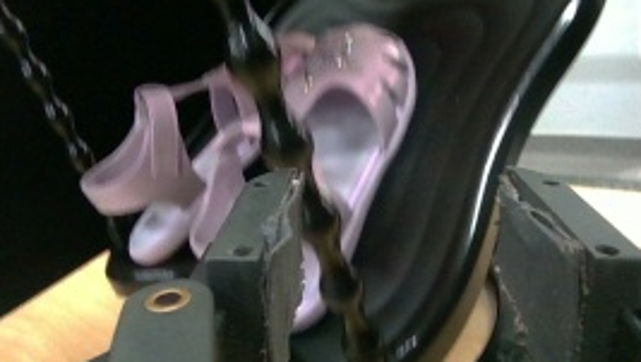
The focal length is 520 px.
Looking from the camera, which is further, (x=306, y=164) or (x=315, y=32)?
(x=315, y=32)

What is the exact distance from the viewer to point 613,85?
1.51m

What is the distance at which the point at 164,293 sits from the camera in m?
0.07

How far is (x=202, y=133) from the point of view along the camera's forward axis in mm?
407

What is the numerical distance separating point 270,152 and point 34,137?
1.17m

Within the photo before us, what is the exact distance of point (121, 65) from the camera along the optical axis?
1.27 meters

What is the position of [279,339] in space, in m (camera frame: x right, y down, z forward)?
(-0.006, 0.024, 0.080)

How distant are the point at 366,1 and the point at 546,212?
1.077 ft

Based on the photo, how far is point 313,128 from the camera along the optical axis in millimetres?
274

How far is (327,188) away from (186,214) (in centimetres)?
9.9

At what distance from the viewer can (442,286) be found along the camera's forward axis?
20.4cm

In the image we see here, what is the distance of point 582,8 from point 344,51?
12.1 centimetres

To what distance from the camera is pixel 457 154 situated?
24.5 cm

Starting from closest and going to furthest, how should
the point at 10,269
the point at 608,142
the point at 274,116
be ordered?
the point at 274,116 < the point at 10,269 < the point at 608,142

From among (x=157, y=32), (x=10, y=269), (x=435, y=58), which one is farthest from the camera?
(x=157, y=32)

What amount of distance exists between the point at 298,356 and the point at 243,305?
0.16 meters

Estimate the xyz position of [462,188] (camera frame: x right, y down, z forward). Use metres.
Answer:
(0.064, 0.003, 0.230)

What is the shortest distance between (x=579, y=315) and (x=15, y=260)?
1.31 metres

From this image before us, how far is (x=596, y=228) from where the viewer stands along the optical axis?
0.233 feet

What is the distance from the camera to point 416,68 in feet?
0.99

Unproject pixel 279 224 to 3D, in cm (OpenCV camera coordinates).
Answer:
(-0.6, 0.7, 8.5)

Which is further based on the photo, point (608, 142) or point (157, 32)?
point (608, 142)

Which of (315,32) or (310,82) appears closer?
(310,82)
